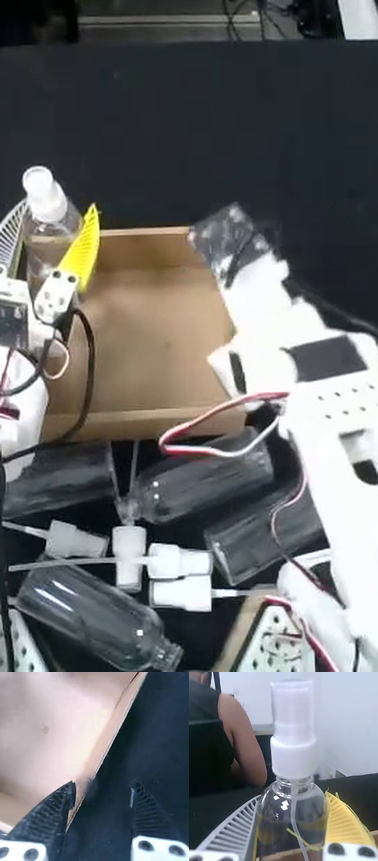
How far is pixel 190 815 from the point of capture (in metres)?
0.325

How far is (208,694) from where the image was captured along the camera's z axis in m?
0.540

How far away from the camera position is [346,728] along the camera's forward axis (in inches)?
46.94

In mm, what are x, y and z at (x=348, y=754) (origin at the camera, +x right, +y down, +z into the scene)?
(444, -85, 1204)

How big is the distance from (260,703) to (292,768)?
1613 millimetres

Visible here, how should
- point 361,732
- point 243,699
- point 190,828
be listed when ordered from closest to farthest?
point 190,828
point 361,732
point 243,699

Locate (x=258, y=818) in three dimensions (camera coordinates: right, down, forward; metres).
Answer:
(-0.014, 0.030, 0.104)

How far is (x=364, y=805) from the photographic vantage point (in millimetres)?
343

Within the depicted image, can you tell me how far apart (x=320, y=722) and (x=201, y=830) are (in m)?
1.406

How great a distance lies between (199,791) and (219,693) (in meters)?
0.307

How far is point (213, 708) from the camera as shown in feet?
1.763

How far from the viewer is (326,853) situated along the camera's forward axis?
7.3cm

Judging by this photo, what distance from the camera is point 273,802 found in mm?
103

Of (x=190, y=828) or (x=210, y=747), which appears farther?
(x=210, y=747)

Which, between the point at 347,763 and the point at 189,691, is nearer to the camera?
the point at 189,691

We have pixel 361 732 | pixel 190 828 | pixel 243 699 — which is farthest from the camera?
pixel 243 699

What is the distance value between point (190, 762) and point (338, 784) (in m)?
0.391

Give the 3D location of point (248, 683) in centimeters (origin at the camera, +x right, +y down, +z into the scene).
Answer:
(-29.9, -70.8, 153.3)

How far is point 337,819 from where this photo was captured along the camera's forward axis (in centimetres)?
9.9

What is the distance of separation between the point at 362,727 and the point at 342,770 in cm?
36.7

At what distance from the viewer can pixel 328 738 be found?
1435 mm

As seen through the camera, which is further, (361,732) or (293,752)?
(361,732)

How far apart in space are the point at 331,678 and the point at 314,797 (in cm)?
140.4
